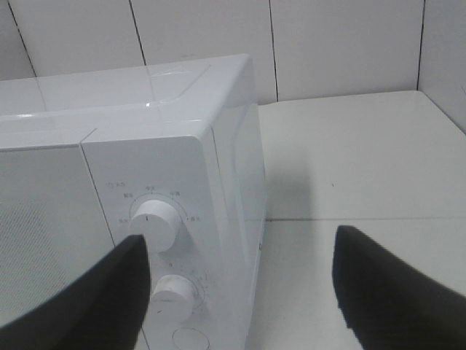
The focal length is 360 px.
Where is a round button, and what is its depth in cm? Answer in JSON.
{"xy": [156, 220], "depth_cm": 26.8}
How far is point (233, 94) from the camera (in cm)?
36.5
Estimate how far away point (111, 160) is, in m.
0.266
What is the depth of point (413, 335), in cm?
7.2
